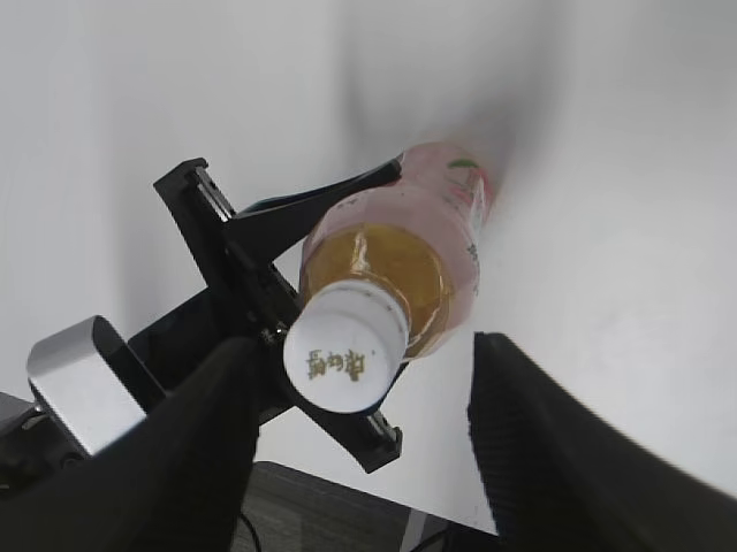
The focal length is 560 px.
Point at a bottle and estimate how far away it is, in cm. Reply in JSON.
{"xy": [389, 275], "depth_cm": 16.9}
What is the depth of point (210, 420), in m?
0.087
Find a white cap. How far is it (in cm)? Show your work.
Location: (347, 342)
Edges: (311, 400), (385, 292)
Span in the image = √((385 − 311)² + (400 − 292)²) = 131 px
True span ≈ 3.6 cm
Distance = focal length × true span / span in the image = 560 × 3.6 / 131 = 15.4 cm
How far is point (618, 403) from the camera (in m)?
0.325
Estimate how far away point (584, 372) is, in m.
0.329
